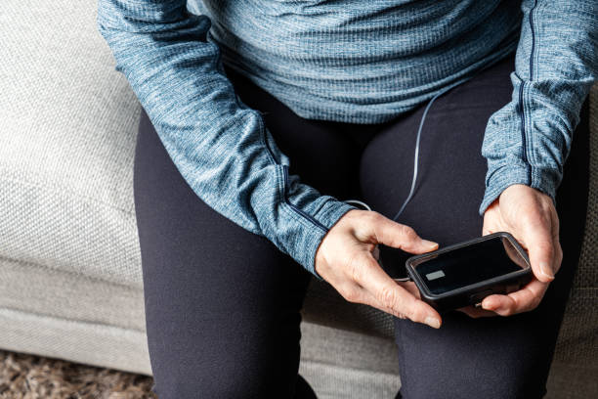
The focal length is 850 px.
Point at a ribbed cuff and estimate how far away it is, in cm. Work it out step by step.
Location: (518, 178)
Endpoints: (486, 188), (557, 176)
Size in pixels = √((557 - 486)² + (188 - 176)²) = 72 px
True size ≈ 6.8 cm
Distance from the camera = focal length · true size / size in pixels = 850 · 6.8 / 72 = 80.3 cm
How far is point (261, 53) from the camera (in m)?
0.92
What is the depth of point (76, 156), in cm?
96.5
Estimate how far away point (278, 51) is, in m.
0.89
